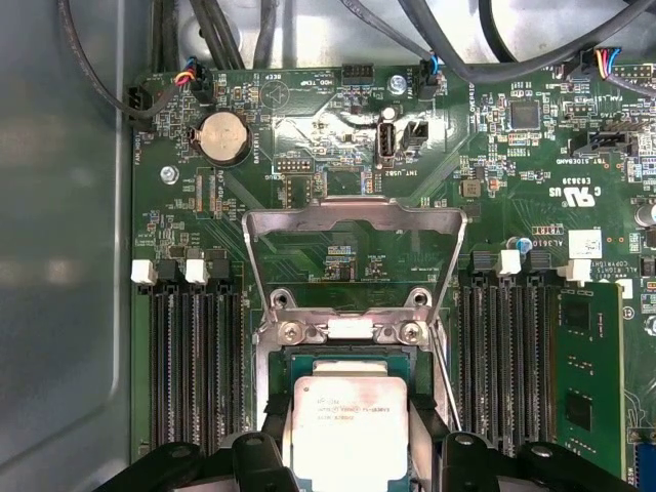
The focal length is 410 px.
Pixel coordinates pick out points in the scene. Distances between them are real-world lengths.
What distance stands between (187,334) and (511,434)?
13.4 cm

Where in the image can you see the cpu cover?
(355, 217)

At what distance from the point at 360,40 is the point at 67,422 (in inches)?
7.39

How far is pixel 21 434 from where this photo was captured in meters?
0.113

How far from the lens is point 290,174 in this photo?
167mm

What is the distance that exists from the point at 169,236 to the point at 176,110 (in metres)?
0.053

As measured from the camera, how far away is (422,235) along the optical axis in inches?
6.41

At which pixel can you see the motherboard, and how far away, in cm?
(513,173), 16.3 cm

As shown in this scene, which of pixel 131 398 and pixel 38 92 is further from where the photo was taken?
pixel 131 398

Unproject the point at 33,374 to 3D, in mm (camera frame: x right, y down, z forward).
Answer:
(-86, 36, 118)

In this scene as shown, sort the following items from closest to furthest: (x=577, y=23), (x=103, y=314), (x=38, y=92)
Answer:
(x=38, y=92)
(x=103, y=314)
(x=577, y=23)

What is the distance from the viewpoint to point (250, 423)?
0.533ft

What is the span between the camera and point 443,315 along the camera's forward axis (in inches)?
6.37

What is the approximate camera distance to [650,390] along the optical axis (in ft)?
0.518

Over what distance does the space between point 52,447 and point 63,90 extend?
114mm

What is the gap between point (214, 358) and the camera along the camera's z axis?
16.3 cm

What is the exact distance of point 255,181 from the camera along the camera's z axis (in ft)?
0.549

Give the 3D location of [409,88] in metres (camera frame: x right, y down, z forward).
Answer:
(0.034, -0.067, 0.167)
